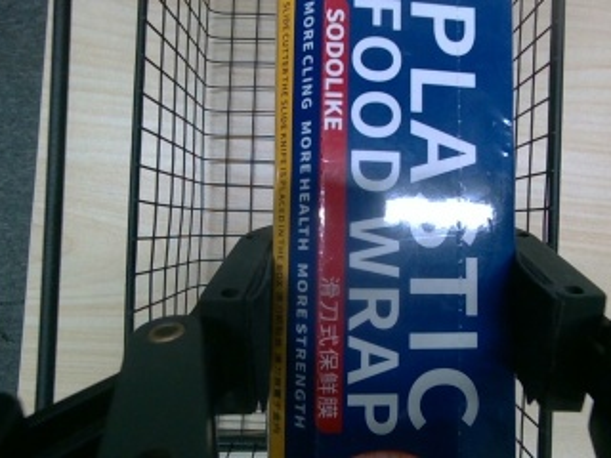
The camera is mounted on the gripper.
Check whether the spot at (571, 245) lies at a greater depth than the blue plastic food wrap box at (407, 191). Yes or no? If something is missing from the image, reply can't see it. Yes
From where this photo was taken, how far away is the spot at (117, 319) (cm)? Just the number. 23.3
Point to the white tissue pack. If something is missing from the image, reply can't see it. can't see it
